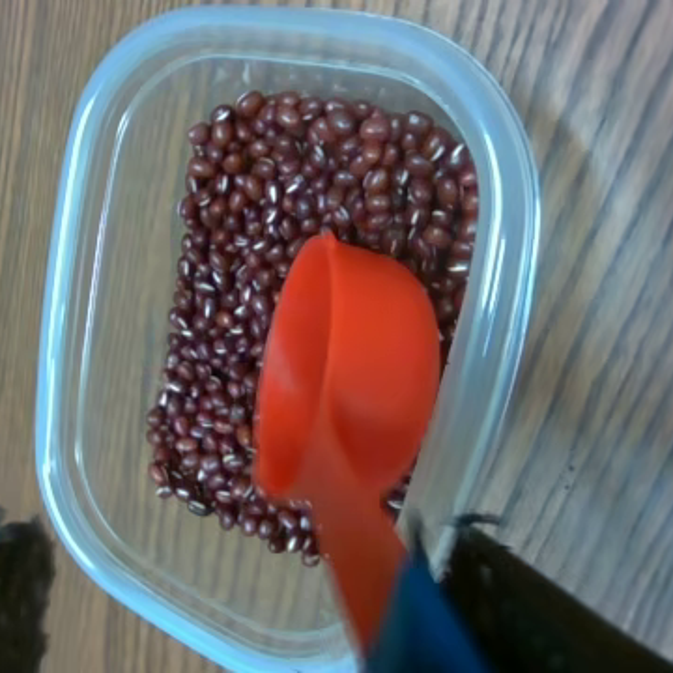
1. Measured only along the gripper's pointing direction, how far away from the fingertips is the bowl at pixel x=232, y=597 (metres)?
I'd say 0.053 m.
